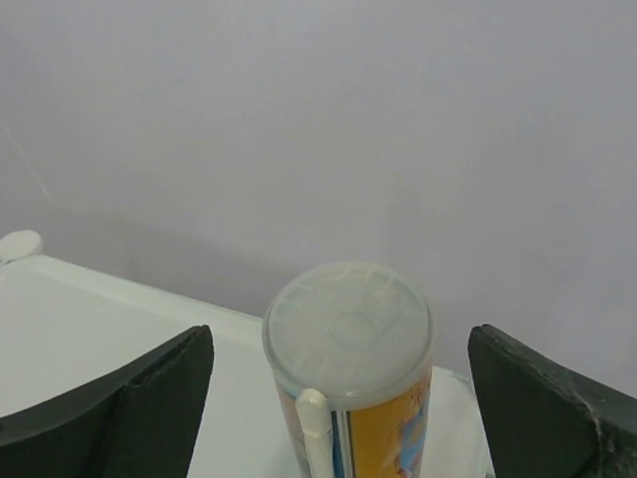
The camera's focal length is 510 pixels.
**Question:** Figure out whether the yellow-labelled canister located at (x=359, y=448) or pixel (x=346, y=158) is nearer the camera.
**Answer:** the yellow-labelled canister located at (x=359, y=448)

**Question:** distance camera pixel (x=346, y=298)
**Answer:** approx. 200mm

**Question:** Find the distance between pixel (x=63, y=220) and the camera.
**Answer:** approx. 640mm

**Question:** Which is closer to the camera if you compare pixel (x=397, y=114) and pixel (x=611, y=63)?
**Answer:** pixel (x=611, y=63)

